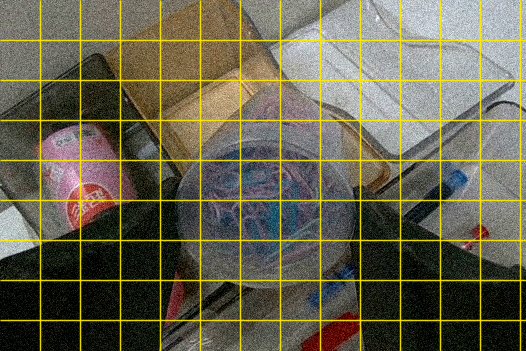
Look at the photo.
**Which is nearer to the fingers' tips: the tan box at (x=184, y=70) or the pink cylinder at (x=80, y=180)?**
pink cylinder

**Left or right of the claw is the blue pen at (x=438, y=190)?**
right

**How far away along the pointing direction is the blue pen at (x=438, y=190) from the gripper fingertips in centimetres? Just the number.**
4.5

